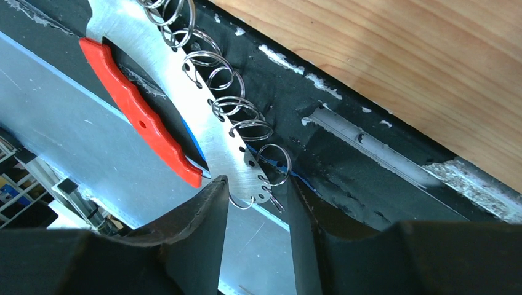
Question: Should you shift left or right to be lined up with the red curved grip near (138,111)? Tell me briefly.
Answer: Left, judging by the image.

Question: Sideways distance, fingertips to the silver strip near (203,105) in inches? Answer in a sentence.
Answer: That's 0.9 in left.

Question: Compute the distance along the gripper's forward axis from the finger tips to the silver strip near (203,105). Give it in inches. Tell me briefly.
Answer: 0.9 in ahead.

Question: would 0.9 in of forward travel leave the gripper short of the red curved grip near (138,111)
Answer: Yes.

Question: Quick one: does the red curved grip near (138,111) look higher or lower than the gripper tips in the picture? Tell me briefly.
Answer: In the picture, the red curved grip near (138,111) appears higher than the gripper tips.

